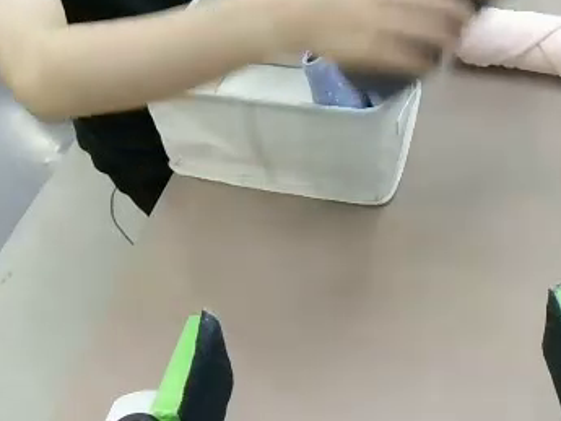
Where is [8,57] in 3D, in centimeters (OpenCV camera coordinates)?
(-24.5, -13.0, 47.6)

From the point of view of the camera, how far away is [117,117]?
83.1cm

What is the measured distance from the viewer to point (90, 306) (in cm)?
166.5

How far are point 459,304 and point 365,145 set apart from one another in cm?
18.3

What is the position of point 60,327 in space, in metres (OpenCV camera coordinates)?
(-0.644, 0.352, 1.633)

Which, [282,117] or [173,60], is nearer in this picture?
[173,60]

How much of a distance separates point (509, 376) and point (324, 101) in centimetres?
31.6

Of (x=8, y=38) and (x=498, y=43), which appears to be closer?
(x=8, y=38)

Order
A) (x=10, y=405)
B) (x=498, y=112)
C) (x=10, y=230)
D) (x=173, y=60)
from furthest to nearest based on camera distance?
(x=10, y=230) → (x=10, y=405) → (x=498, y=112) → (x=173, y=60)

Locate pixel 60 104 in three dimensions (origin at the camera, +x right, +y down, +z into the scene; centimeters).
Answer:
(-19.1, -8.8, 48.1)

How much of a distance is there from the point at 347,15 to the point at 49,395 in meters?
1.474

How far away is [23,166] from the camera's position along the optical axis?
2.080 metres

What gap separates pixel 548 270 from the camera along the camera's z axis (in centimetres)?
55.8

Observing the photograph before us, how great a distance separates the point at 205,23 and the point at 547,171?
43.0 cm

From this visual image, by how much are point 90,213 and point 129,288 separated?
1346 millimetres

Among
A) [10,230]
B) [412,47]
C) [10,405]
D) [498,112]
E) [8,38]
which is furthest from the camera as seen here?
[10,230]

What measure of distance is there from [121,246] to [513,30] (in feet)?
4.575

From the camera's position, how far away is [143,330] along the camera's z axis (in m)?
0.594

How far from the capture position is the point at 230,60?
431 mm

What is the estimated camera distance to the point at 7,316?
5.522ft

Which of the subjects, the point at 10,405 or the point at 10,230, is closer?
the point at 10,405

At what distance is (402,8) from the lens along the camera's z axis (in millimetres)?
363

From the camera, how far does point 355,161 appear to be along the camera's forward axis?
594 millimetres
